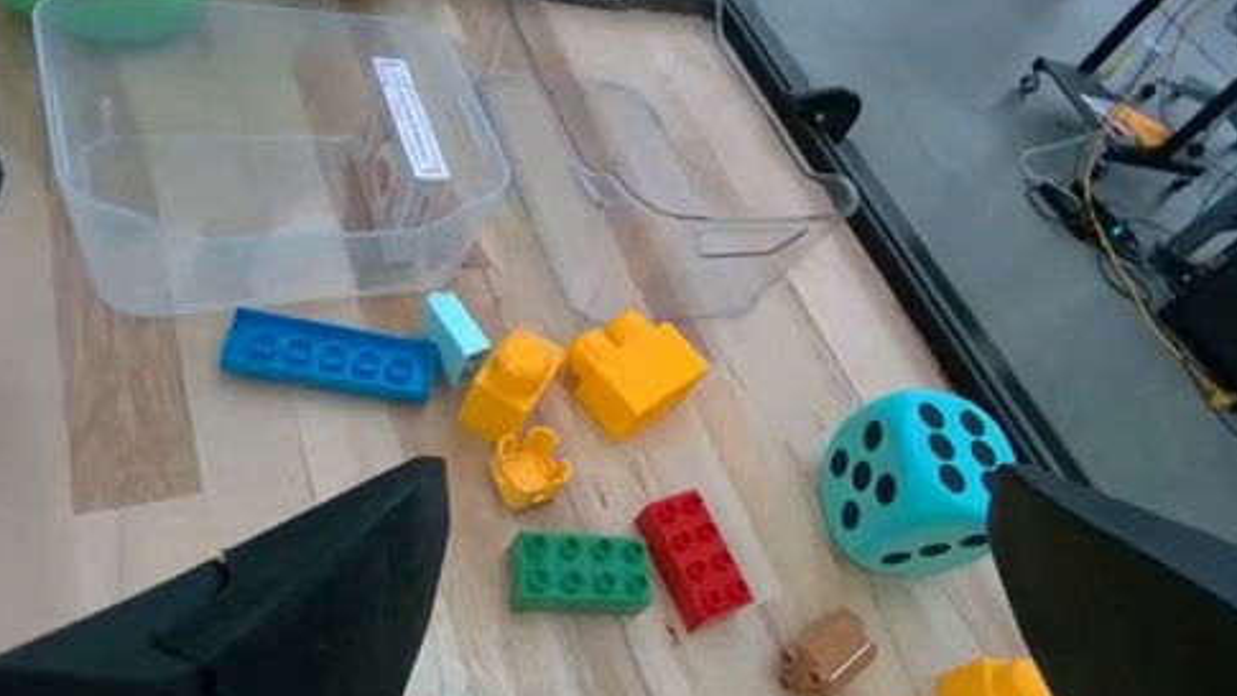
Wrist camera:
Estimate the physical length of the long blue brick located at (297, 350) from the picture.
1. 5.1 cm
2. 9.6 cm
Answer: 2
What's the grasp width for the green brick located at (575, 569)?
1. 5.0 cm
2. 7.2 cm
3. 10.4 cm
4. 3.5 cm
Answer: 4
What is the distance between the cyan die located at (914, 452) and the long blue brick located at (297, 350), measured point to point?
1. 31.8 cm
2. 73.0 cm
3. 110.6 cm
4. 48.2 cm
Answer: 1
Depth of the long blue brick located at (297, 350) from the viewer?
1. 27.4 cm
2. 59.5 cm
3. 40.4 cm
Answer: 3
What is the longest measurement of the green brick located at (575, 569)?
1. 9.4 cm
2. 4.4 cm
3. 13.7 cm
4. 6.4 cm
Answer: 4
